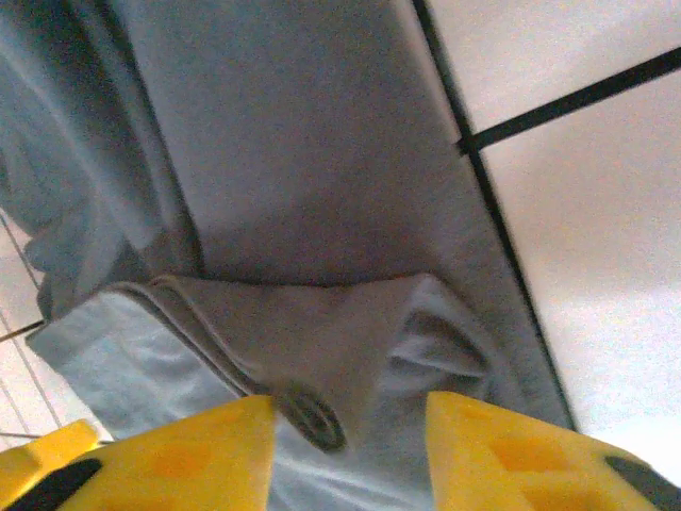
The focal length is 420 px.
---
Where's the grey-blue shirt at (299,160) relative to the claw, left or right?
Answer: Left.
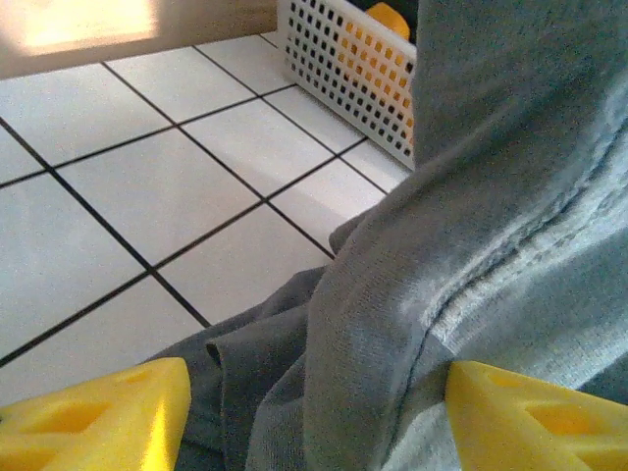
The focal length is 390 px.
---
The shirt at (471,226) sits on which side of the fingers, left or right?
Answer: Right.
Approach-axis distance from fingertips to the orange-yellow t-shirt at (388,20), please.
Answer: 28.0 centimetres.
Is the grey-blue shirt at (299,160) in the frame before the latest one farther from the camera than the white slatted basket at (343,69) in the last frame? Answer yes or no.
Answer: No.
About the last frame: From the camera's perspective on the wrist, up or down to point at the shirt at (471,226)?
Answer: Up.
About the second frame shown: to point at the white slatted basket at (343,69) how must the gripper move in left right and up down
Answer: 2.5 centimetres right, 5.3 centimetres up.
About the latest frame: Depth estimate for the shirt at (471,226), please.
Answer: 7.2 centimetres.
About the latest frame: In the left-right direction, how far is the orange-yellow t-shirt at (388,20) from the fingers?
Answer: 5.7 centimetres right.
